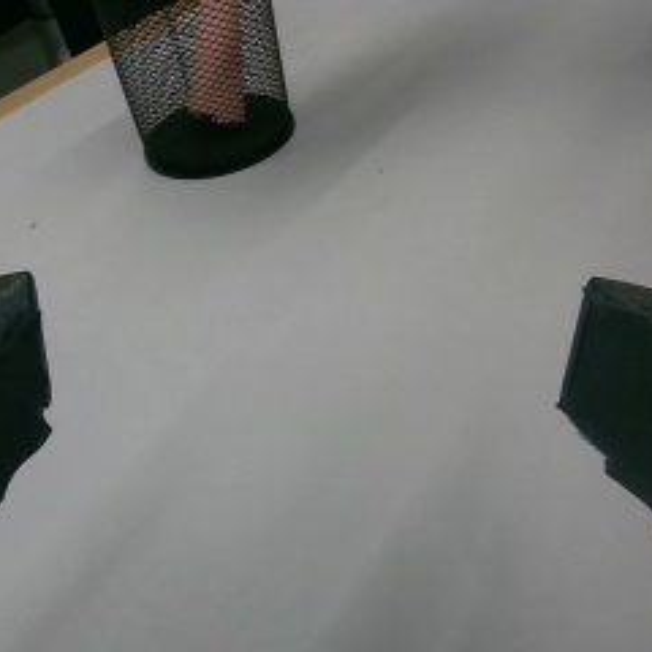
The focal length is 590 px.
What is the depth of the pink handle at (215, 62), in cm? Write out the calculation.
Actual span ≈ 2.3 cm
Opposite edges: (194, 62), (243, 62)
Span in the image = 243 - 194 = 49 px
Distance = focal length * actual span / span in the image = 590 * 2.3 / 49 = 27.7 cm
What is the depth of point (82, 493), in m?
0.177
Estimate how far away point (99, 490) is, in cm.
17.6
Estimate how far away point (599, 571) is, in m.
0.133
